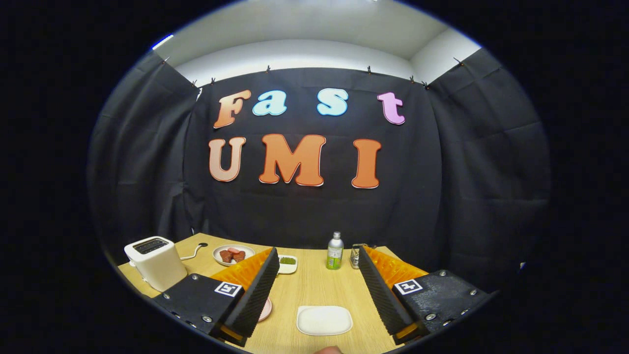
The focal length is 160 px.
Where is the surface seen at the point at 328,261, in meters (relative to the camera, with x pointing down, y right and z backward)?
(0.366, 0.036, -0.591)

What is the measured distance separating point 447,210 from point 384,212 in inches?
18.14

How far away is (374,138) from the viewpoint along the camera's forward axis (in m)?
0.905

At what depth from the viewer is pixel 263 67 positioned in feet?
3.167

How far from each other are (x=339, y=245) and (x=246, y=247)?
0.467m

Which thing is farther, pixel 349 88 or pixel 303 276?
pixel 349 88

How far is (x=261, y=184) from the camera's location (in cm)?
91.4

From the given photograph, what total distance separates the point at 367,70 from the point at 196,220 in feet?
6.383

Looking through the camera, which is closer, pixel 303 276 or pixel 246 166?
pixel 303 276

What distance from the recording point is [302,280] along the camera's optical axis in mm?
498

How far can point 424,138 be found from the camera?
89.5cm

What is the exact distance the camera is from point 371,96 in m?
0.920

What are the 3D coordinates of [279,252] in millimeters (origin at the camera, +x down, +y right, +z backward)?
(402, -200, -733)

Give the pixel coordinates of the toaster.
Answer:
(156,262)

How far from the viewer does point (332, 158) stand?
0.900 meters

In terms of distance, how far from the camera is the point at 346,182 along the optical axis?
0.898m

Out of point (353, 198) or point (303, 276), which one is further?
point (353, 198)

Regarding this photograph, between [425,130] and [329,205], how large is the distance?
888 mm
